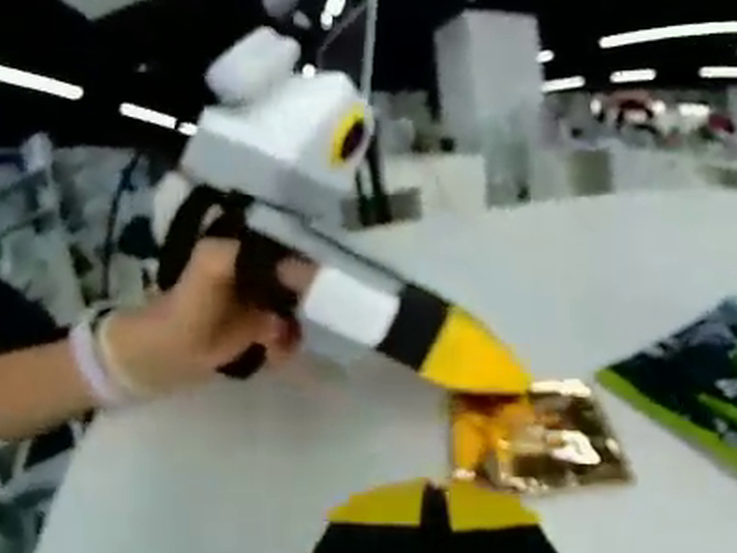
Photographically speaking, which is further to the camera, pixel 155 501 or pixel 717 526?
pixel 155 501

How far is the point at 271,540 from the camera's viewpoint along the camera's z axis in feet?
0.352

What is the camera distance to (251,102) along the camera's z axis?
151mm

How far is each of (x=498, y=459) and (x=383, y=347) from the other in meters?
0.061

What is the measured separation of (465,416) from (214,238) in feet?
0.436

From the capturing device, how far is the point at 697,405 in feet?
0.377

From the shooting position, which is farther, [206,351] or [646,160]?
[646,160]

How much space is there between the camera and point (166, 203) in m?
1.697

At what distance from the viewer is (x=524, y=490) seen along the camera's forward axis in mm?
109

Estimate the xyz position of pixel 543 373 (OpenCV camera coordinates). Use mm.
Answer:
(82, 46, 170)

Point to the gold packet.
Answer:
(552,442)

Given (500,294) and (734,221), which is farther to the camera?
(734,221)

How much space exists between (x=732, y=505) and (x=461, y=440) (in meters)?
0.107

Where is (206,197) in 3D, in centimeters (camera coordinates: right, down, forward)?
(-7.9, -3.9, 17.8)

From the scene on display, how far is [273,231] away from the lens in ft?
0.508

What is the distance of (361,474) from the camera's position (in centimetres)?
13.3

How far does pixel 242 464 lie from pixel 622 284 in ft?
0.898

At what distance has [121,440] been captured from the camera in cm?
17.1
